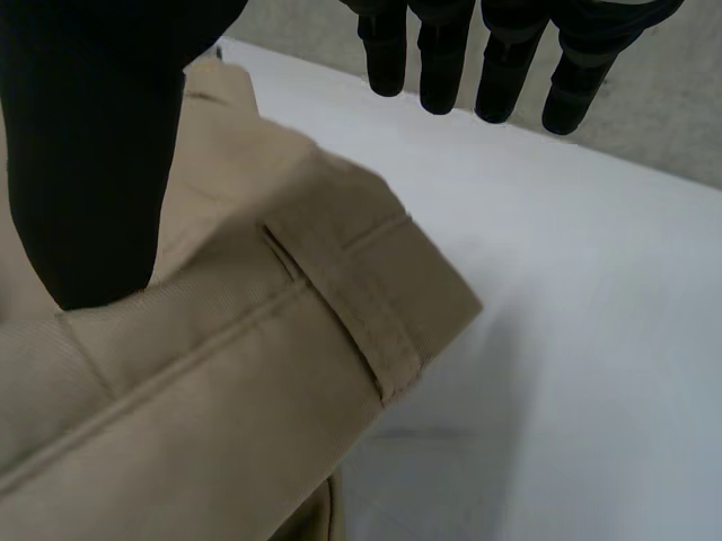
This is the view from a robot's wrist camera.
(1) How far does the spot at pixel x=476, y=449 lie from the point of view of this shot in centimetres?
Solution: Estimated at 17.8 centimeters.
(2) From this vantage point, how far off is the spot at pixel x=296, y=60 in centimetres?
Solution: Roughly 70.6 centimeters from the viewpoint.
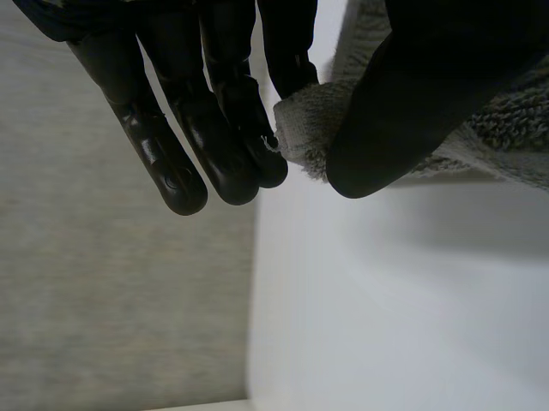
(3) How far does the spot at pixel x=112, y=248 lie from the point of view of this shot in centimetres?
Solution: Estimated at 53.5 centimeters.
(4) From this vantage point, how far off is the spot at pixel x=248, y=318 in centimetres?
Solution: Roughly 60.8 centimeters from the viewpoint.
